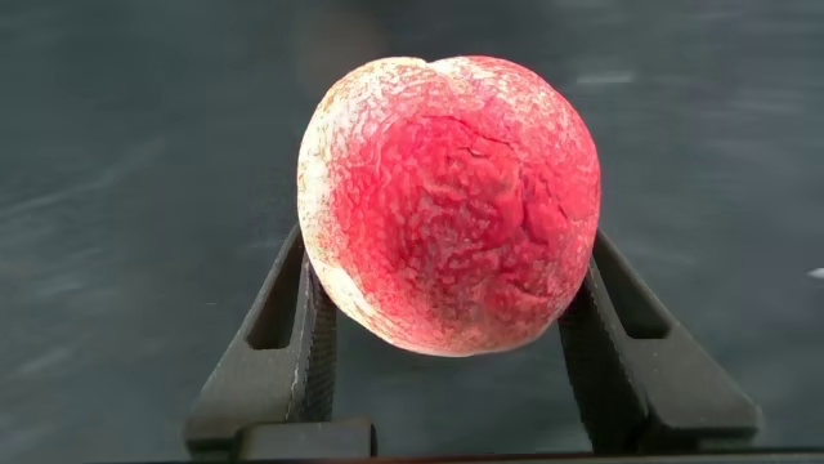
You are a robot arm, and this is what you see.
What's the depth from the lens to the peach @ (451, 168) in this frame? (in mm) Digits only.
65
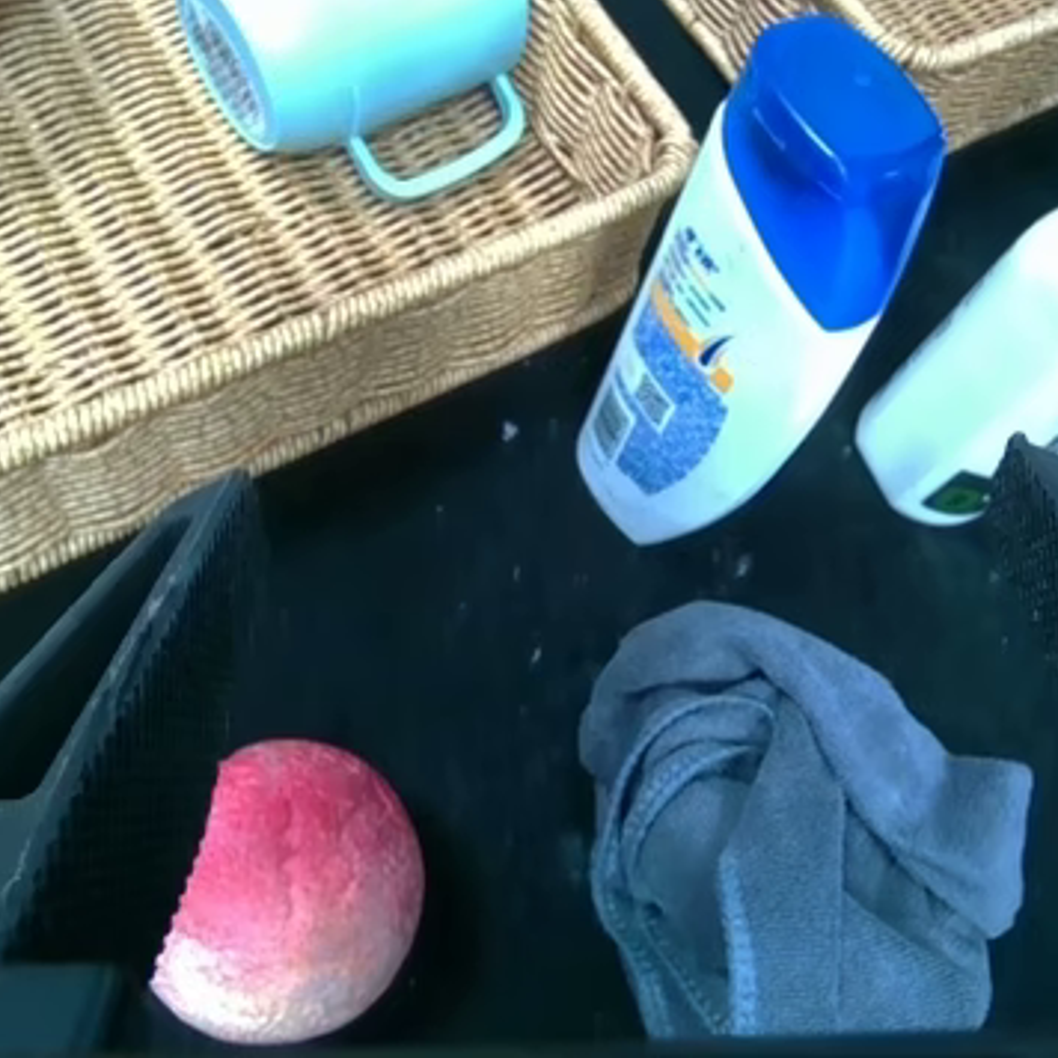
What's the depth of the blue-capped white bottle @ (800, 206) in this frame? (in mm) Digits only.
190
